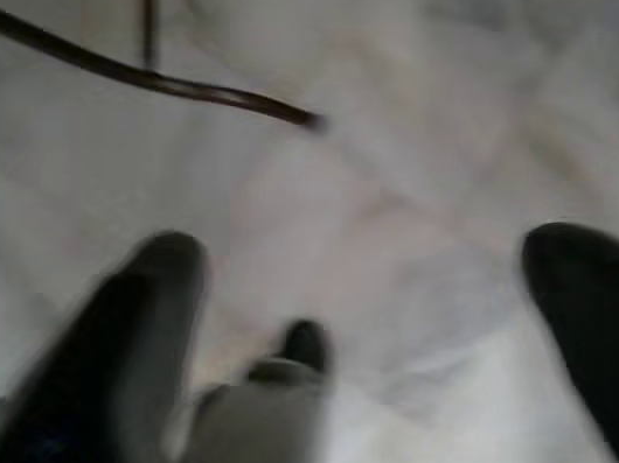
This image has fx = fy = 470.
From the lens, the spot at pixel (28, 165) is about 810 millimetres away.
Seen from the camera, the spot at pixel (29, 89) lies at a depth of 816 millimetres.
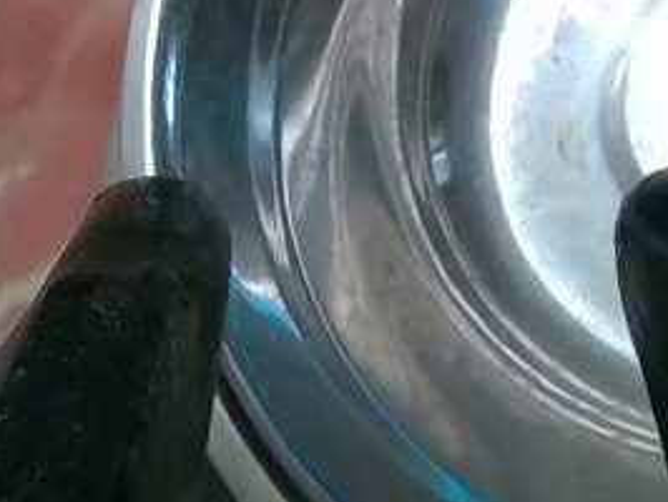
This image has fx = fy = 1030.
From the lens, the spot at pixel (561, 337) is about 146 millimetres away.
Seen from the camera, the spot at pixel (465, 304) lies at a depth of 151 millimetres.
